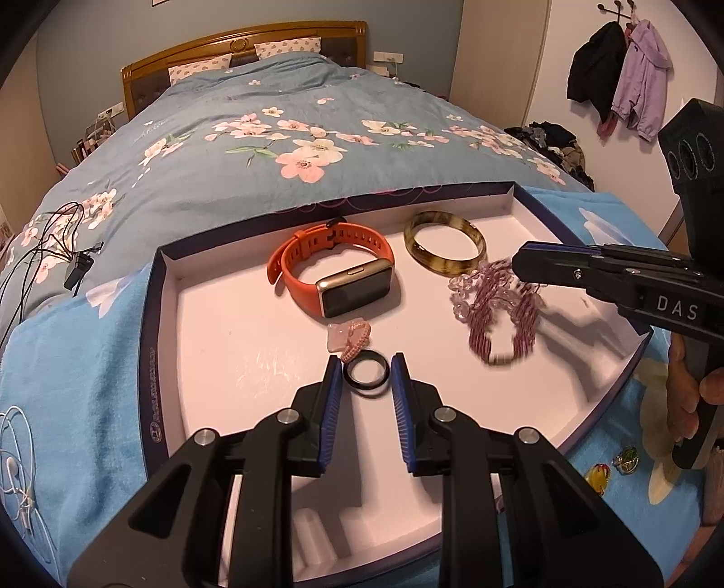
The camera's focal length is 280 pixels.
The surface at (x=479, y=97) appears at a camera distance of 1.71 m.
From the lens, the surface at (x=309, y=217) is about 0.17 m away.
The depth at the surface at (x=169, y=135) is 0.51 m.
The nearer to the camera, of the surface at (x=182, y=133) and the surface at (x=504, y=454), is the surface at (x=504, y=454).
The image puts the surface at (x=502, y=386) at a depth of 0.13 m.
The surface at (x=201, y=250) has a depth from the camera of 0.15 m.
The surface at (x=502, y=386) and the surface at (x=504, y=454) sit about 0.08 m from each other.
